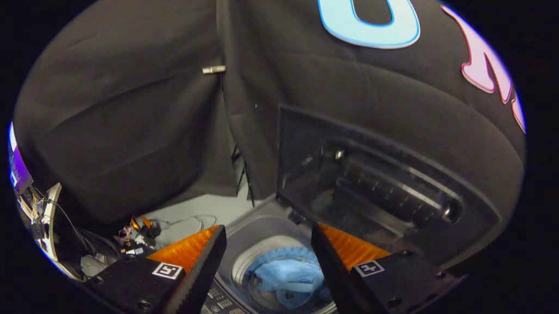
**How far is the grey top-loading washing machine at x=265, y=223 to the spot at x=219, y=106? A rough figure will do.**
0.75 metres

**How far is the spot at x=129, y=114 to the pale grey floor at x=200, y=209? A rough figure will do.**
0.90 metres

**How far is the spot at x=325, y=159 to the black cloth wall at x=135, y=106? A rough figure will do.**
0.81 metres

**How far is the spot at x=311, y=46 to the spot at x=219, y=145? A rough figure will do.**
0.79 metres

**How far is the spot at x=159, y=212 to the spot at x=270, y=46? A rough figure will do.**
1.42 metres

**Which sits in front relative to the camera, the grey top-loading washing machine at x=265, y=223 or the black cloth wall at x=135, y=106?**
The grey top-loading washing machine

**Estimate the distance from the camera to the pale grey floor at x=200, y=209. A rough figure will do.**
1.16 metres

